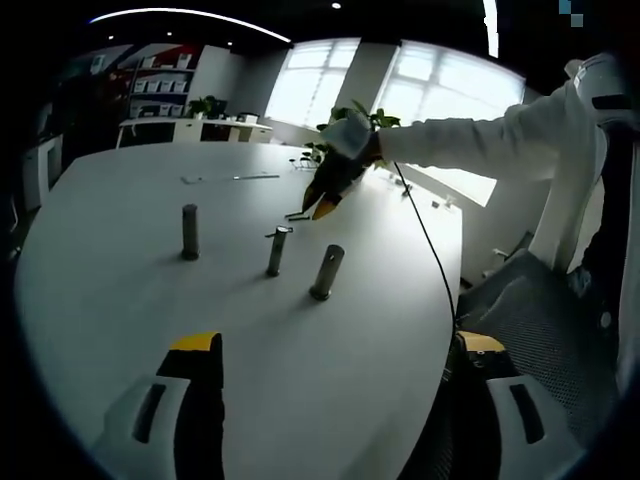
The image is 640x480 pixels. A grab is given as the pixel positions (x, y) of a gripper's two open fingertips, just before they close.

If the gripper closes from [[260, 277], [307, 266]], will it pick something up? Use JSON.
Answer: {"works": false, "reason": "misses"}

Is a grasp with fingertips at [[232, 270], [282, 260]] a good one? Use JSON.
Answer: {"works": false, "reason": "slips"}

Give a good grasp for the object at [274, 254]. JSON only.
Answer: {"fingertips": [[263, 239], [293, 264]]}

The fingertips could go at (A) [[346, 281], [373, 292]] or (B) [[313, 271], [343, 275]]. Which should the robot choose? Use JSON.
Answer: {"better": "B", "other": "misses"}

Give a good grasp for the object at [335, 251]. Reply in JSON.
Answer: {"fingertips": [[303, 264], [352, 277]]}

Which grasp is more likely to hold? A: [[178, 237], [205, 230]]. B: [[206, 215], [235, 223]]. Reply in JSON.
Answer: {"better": "A", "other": "misses"}

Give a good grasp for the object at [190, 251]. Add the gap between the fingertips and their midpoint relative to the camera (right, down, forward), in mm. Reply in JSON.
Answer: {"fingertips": [[174, 232], [206, 230]], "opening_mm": 42, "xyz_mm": [-167, -16, 208]}

